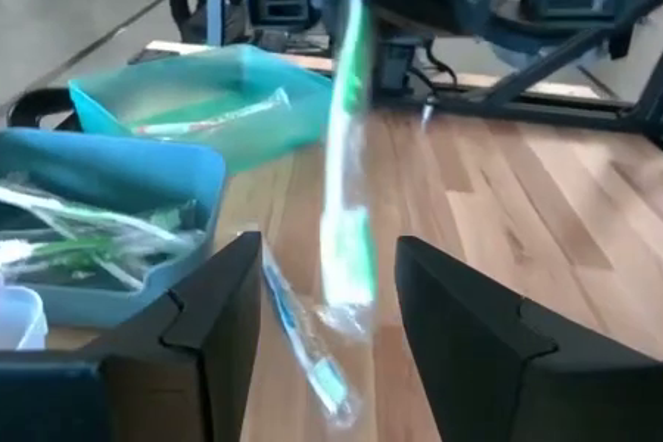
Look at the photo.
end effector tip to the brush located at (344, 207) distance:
2 in
